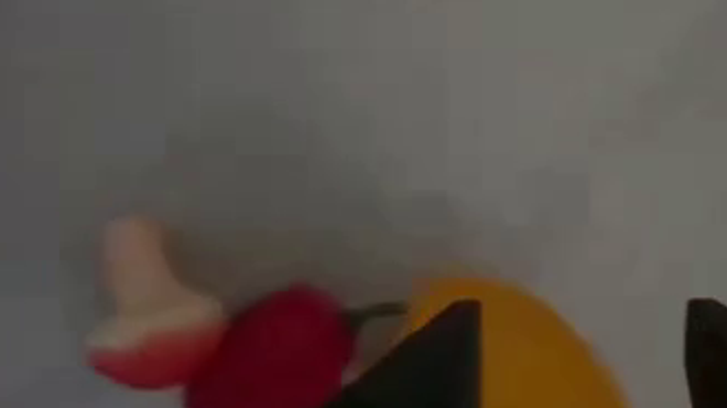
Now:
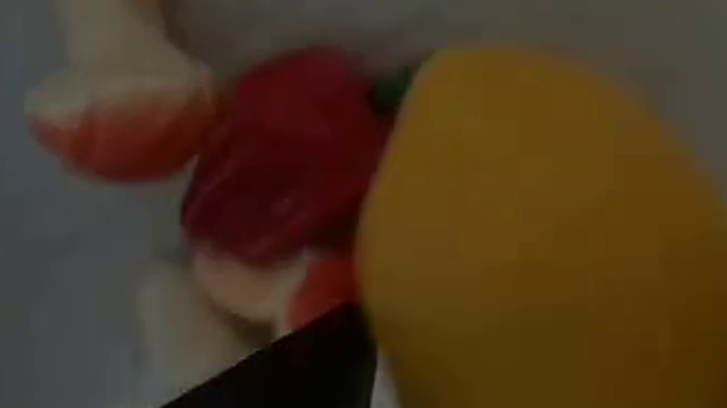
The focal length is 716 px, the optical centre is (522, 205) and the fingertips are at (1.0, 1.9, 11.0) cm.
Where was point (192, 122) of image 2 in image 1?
[208, 342]
